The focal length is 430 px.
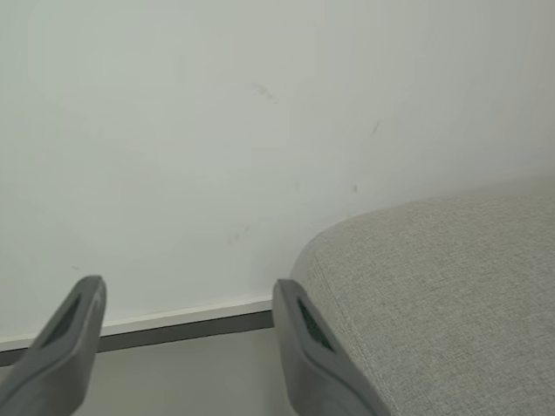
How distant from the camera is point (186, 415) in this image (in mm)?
639

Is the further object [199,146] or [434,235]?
[199,146]

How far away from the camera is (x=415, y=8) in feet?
2.06

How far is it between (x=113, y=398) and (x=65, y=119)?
474 mm

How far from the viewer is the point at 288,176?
69.5cm

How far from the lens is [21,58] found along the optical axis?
0.55 m

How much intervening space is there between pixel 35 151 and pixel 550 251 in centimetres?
63.0

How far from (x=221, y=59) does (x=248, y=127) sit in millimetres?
102

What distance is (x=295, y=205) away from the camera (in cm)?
71.9

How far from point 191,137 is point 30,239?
1.067ft

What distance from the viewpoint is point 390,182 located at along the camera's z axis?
0.73 meters

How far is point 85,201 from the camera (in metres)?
0.65

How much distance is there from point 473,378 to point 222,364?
0.55m

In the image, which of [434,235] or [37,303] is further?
[37,303]

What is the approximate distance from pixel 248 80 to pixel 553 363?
495 mm

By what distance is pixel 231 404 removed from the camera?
0.66m

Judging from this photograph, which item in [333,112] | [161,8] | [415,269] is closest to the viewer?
[415,269]

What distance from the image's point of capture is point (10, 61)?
54.9cm

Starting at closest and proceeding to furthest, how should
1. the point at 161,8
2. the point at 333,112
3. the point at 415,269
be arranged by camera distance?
the point at 415,269 → the point at 161,8 → the point at 333,112

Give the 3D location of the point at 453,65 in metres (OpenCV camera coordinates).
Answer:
(0.239, -0.196, 0.671)

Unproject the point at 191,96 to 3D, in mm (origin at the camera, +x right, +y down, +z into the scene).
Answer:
(-125, -160, 616)

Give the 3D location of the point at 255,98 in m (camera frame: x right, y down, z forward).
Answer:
(-0.036, -0.157, 0.635)

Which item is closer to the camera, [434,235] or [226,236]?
[434,235]
